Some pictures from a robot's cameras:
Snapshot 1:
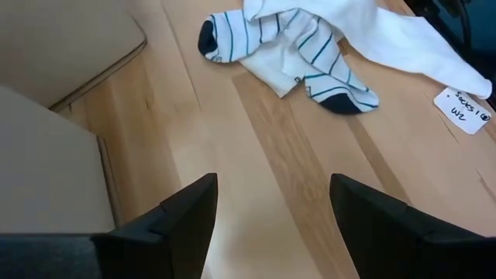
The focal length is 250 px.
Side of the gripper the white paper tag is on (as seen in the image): right
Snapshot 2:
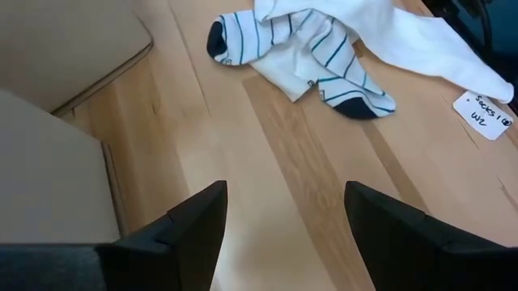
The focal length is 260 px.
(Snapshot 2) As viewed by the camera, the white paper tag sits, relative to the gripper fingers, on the right.
